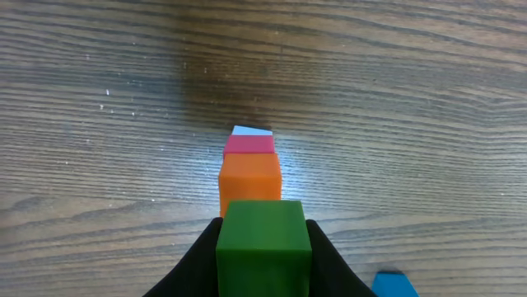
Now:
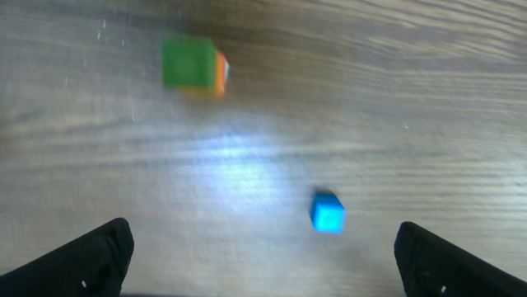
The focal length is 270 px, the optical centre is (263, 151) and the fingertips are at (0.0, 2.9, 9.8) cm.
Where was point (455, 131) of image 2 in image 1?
out of view
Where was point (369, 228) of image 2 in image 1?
out of view
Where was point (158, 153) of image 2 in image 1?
[185, 238]
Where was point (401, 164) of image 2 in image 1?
[490, 236]
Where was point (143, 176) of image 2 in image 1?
[169, 260]
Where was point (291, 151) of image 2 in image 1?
[349, 227]
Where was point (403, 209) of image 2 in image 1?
[488, 285]
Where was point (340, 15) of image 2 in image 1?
[423, 60]
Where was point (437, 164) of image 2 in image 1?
out of view
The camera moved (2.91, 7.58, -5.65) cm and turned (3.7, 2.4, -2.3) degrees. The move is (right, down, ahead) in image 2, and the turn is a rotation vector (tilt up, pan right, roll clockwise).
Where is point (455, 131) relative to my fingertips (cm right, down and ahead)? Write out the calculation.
In image 1: out of view, so can't triangulate
Estimated depth: about 26.4 cm
Right of the camera: about 19.0 cm
Down from the camera: about -2.0 cm
From the fingertips = (right, down, depth) - fingertips = (19.0, -2.0, 26.4) - (0.0, 2.9, 9.8) = (19.0, -4.9, 16.6) cm
If I closed now, would that point be between the fingertips? no
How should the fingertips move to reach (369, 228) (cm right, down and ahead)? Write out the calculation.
In image 1: out of view, so can't triangulate
Estimated depth: about 29.2 cm
Right of the camera = (x - centre x) * depth / focal length = (369 - 263) * 29.2 / 270 = 11.5 cm
Down from the camera = (y - centre y) * depth / focal length = (228 - 151) * 29.2 / 270 = 8.3 cm
From the fingertips = (right, down, depth) - fingertips = (11.5, 8.3, 29.2) - (0.0, 2.9, 9.8) = (11.5, 5.4, 19.4) cm
If I closed now, would that point be between the fingertips? no
